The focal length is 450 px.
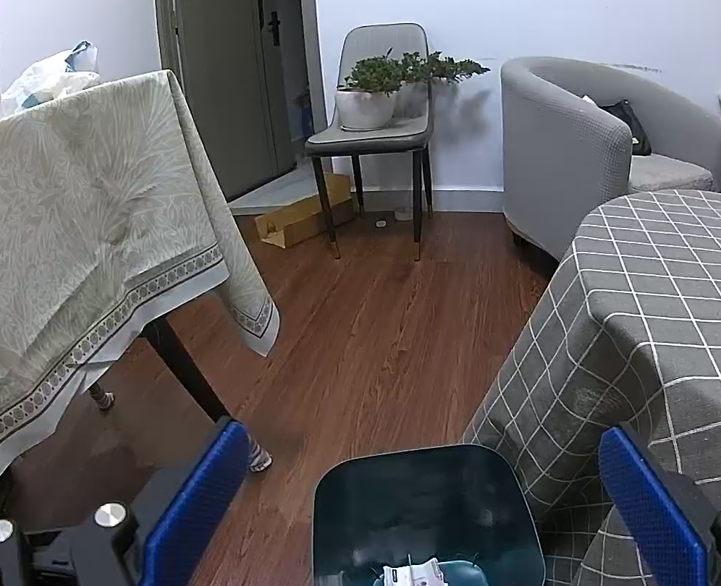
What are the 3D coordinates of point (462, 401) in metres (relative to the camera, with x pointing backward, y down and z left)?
(-0.925, 0.236, -0.218)

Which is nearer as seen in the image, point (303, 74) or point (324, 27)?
point (324, 27)

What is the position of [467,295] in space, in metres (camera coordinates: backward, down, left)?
(-1.286, 0.007, -0.314)

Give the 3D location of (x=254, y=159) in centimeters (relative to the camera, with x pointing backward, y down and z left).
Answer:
(-261.2, -81.6, 66.8)

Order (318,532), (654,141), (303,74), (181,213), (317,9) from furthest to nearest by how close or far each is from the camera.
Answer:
(303,74)
(317,9)
(654,141)
(181,213)
(318,532)

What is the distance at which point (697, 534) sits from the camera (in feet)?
0.18

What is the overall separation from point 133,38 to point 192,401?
1.75m

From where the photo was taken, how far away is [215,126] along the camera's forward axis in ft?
7.57

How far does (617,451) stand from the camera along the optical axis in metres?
0.09

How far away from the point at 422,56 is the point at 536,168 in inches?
27.67

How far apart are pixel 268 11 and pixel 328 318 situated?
216.9 cm

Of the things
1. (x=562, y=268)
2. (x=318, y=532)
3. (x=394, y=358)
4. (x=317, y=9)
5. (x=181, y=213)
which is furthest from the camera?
(x=317, y=9)

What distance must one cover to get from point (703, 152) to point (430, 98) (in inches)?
40.10

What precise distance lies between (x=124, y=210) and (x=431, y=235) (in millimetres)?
1355

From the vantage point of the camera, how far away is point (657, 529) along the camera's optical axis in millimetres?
67

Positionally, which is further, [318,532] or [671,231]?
[318,532]

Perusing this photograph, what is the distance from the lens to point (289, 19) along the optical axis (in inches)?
98.40

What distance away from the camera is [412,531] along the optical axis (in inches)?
23.30

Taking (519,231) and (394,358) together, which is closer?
(394,358)

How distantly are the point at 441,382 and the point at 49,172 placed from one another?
2.858 ft

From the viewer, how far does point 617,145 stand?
0.86 m

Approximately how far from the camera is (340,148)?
1406 mm

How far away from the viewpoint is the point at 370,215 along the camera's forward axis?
1.94m
